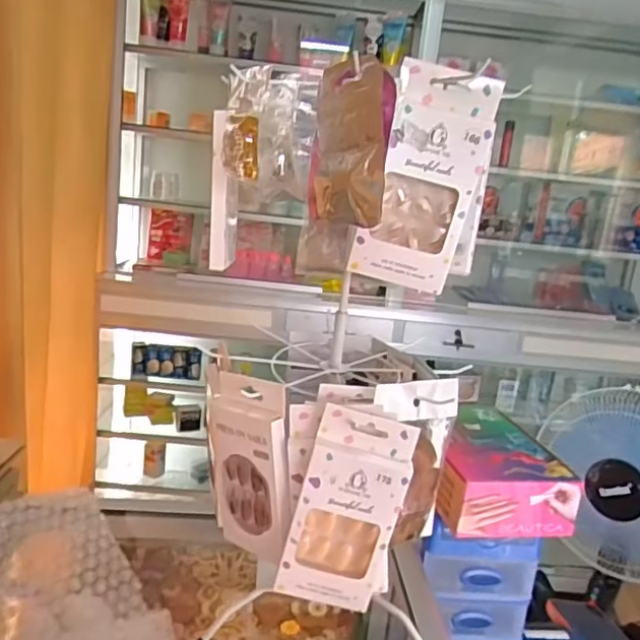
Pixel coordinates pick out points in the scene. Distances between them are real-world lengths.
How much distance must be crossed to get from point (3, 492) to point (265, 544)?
26.5 cm

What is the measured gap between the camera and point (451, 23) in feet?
5.977

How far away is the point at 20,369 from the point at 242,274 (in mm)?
866

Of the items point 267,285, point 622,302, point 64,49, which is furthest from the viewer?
point 622,302

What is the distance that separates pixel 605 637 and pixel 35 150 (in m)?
1.496

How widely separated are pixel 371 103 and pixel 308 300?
5.182 feet

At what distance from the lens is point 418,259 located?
1.383ft

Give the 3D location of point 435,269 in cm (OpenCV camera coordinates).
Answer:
(8.0, -3.5, 42.1)

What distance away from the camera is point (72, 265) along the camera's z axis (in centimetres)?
154.8

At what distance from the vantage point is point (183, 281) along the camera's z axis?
194.8 cm

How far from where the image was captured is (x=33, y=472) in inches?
60.39

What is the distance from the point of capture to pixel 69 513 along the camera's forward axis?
0.484 meters

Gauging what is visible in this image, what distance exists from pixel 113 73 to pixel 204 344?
87.0 cm

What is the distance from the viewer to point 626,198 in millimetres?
2274

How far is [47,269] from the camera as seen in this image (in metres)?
1.421

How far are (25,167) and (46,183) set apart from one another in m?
0.158

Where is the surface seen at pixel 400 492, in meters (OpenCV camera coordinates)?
(0.055, 0.116, 0.411)

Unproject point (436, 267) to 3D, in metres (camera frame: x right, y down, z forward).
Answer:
(0.081, -0.036, 0.421)

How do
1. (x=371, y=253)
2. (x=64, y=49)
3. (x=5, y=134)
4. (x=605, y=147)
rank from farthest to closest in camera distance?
(x=605, y=147)
(x=64, y=49)
(x=5, y=134)
(x=371, y=253)

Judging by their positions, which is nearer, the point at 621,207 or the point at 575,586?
the point at 575,586

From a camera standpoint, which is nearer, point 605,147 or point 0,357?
point 0,357

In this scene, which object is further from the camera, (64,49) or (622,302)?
(622,302)

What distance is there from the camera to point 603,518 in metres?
1.331
